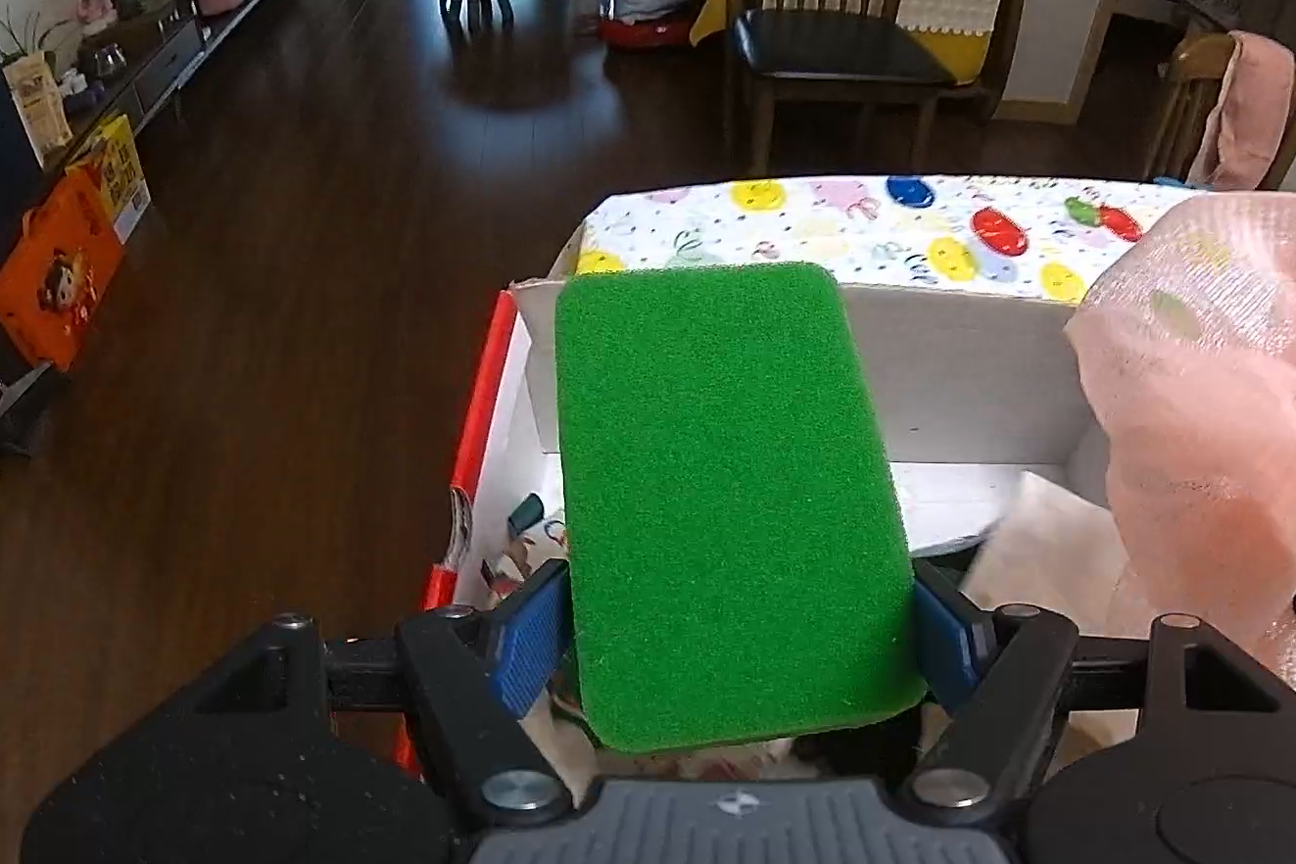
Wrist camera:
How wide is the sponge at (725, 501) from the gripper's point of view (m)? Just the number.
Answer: 0.063
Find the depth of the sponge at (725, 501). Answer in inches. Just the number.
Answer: 5.4
